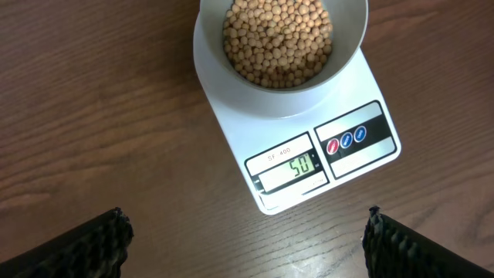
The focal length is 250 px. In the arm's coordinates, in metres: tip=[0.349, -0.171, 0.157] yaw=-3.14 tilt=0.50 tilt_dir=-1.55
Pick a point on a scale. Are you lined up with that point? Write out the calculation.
Scale: pixel (302, 151)
Where the gripper would land: (249, 181)
Gap right in the image: about 0.050 m
Gap up in the image: about 0.029 m
Image right, in the arm's axes = (cos(yaw), sin(yaw)) = (cos(-3.14), sin(-3.14)) = (-1.000, -0.002)
Image up, in the arm's axes = (-sin(yaw), cos(yaw)) = (0.002, -1.000)
Move = gap right * image right + gap up * image up = 0.050 * (-1.000, -0.002) + 0.029 * (0.002, -1.000) = (-0.050, -0.029) m
New position = tip + move = (0.349, -0.171) + (-0.050, -0.029) = (0.299, -0.200) m
Length of the move = sqrt((-0.050)^2 + (-0.029)^2) = 0.058 m
Lined up (within 0.02 m)? 0.058 >= 0.02, so no
